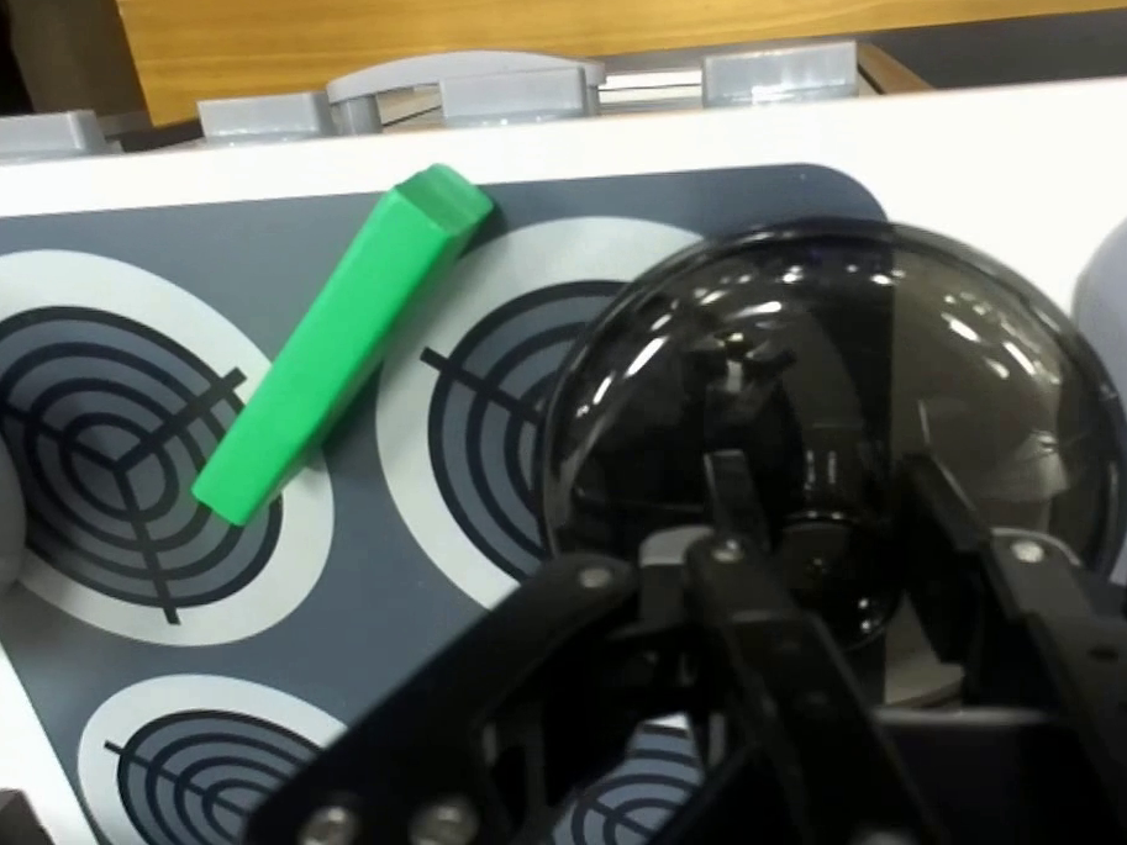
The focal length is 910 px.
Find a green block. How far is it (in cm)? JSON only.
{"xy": [431, 211], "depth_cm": 17.1}
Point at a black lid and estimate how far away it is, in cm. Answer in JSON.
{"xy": [831, 343], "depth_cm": 17.5}
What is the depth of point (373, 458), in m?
0.23
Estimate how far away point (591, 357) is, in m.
0.18
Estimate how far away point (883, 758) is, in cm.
7.9
